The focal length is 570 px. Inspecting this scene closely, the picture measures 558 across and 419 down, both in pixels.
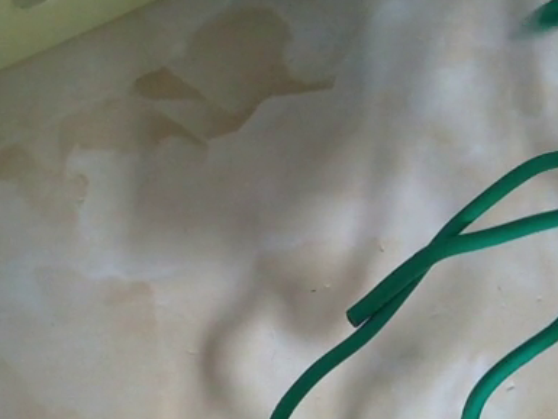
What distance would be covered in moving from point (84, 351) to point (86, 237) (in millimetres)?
23

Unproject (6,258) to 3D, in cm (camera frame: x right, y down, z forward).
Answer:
(-5.5, 1.0, 11.2)

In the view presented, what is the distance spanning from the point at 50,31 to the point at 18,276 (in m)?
0.05

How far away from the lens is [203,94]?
13.2 cm

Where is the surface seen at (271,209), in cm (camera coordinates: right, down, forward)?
(-0.2, 0.0, 12.8)

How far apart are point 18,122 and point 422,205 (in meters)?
0.09

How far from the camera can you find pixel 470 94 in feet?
0.49

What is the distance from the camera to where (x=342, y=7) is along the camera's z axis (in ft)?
0.48

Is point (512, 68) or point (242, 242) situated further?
point (512, 68)

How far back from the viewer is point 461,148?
143mm

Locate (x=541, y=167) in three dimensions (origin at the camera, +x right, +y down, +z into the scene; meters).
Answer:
(0.066, -0.010, 0.146)

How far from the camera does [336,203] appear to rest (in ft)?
0.43

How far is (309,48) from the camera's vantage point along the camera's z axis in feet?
0.46

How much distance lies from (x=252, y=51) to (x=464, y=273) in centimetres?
7.2

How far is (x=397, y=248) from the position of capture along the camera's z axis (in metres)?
0.13

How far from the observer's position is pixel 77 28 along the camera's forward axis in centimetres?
12.3

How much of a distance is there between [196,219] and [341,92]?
0.05 m

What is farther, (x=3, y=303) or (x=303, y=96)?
(x=303, y=96)

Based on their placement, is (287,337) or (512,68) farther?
(512,68)

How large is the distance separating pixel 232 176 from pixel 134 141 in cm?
2.3

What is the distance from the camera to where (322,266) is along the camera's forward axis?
0.417ft
